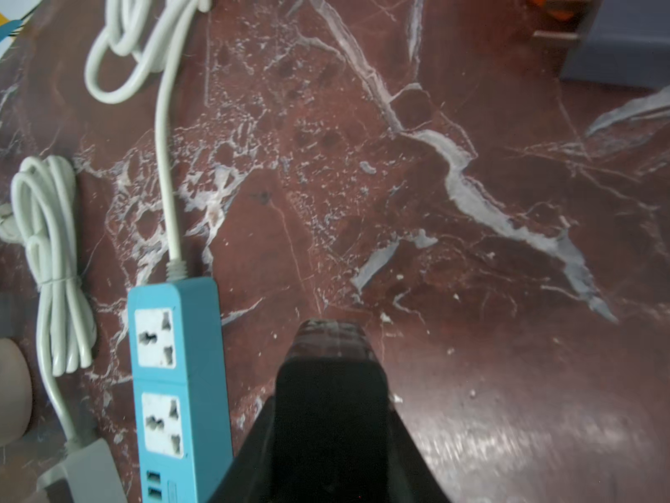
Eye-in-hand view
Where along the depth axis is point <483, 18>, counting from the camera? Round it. around 0.13 m
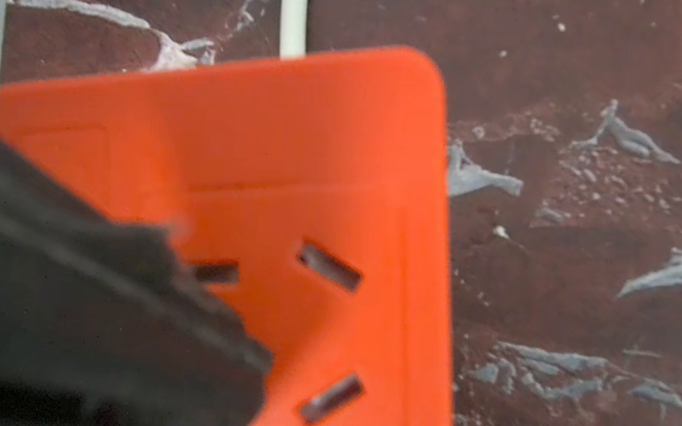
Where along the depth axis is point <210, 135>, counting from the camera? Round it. around 0.06 m
